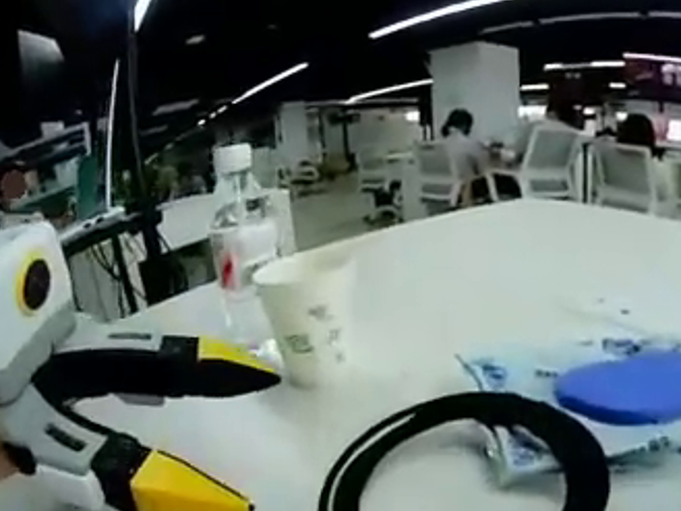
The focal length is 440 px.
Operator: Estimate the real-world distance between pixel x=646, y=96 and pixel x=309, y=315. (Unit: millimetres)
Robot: Just about 2983 millimeters.
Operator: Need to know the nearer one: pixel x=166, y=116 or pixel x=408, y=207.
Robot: Pixel x=408, y=207 sits closer.
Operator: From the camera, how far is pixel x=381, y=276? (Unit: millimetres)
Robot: That's 540 millimeters.
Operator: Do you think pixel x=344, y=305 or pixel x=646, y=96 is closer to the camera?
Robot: Pixel x=344, y=305 is closer to the camera.
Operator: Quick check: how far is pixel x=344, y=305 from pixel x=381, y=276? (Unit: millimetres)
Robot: About 250 millimeters.
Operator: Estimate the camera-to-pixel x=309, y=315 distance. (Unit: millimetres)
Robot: The camera is 284 millimeters from pixel x=309, y=315.
